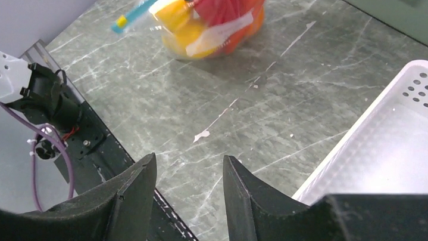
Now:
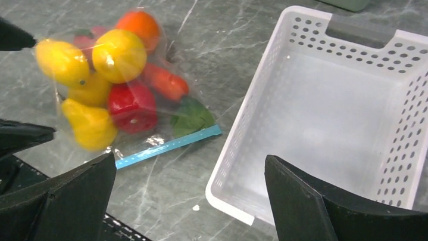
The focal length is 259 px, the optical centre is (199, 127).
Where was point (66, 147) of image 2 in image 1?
[149, 132]
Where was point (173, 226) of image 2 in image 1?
[225, 239]
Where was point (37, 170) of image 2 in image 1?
[120, 144]
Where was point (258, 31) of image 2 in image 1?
[367, 74]
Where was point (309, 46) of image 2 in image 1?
[426, 105]
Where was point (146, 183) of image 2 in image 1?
[211, 188]
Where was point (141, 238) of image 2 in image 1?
[193, 238]
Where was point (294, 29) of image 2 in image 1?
[413, 83]
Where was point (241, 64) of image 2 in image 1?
[339, 103]
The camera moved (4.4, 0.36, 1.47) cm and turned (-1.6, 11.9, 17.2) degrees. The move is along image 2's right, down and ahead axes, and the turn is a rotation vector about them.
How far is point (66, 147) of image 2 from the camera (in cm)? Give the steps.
In image 1: (149, 132)
Lens distortion: small
Corrected for the turn = (149, 132) rotated by (1.6, -11.9, -17.2) degrees = (94, 149)
Disparity in x = 94 - 66 = 28 px
Pixels from centre = 94 - 199 = -105 px
Depth = (focal length * move right - pixels from centre * move ahead) / disparity = (259 * 4.4 - (-105) * 1.47) / 28 = (1139.6 - (-154.35)) / 28 = 1293.95 / 28 = 46.2 cm
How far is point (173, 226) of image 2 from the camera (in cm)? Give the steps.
In image 1: (225, 239)
Lens distortion: small
Corrected for the turn = (225, 239) rotated by (1.6, -11.9, -17.2) degrees = (202, 225)
Disparity in x = 202 - 173 = 29 px
Pixels from centre = 202 - 199 = 3 px
Depth = (focal length * move right - pixels from centre * move ahead) / disparity = (259 * 4.4 - 3 * 1.47) / 29 = (1139.6 - 4.41) / 29 = 1135.19 / 29 = 39.1 cm
